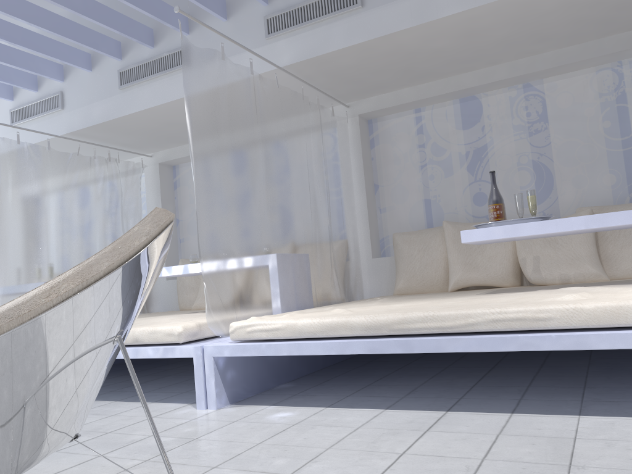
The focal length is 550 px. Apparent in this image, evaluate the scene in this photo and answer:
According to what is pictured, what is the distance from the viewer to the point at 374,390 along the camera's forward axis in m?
2.68

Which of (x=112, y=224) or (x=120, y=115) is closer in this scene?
(x=120, y=115)

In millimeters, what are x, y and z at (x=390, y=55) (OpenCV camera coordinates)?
(493, -1202, 3632)

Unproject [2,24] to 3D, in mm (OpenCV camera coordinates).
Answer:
(-2226, -1508, 3883)

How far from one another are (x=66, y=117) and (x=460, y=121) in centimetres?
329

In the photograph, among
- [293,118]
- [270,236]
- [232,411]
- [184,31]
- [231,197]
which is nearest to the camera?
[232,411]

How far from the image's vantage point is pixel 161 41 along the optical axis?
4.18 m

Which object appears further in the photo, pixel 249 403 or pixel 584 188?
pixel 584 188

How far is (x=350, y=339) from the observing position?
89.9 inches

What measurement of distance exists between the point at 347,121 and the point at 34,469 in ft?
11.0

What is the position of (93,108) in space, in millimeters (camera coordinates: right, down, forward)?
(-1836, -1057, 4516)

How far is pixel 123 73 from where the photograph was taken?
4.33 m

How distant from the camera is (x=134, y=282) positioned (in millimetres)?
1209

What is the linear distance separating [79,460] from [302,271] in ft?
6.07

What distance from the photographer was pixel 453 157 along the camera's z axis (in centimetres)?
430

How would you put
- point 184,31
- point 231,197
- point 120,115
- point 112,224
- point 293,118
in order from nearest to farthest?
point 231,197 < point 293,118 < point 184,31 < point 120,115 < point 112,224

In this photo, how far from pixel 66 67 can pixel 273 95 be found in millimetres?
2317

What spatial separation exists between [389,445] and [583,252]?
2.28m

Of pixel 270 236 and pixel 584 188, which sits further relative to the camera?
pixel 584 188

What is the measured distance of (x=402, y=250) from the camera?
4.15 m

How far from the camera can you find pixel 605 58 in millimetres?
3706

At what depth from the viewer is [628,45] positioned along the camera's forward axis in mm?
3578

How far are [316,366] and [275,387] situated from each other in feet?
1.64
